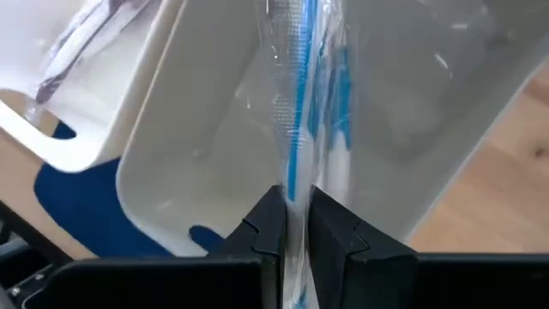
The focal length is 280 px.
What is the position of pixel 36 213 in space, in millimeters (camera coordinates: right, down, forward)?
(-233, 60, 273)

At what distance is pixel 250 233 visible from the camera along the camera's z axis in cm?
6.8

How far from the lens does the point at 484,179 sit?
0.169m

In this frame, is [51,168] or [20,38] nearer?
[20,38]

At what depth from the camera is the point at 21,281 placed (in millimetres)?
246

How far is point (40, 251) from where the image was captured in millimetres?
270

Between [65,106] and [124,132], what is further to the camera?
[65,106]

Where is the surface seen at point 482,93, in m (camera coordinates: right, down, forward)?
(0.121, -0.034, 0.159)

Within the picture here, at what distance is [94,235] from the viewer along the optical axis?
9.90 inches

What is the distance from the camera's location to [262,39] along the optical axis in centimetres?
17.5

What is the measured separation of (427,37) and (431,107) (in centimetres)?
4.0

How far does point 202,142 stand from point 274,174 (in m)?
0.054

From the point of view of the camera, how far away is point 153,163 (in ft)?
0.513

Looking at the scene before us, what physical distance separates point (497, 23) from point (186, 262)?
0.647 ft

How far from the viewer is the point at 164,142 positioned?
0.516ft

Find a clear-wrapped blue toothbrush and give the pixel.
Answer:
[295, 102]

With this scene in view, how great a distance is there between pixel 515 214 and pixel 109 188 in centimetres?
29.6

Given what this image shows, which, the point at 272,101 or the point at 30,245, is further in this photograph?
the point at 30,245
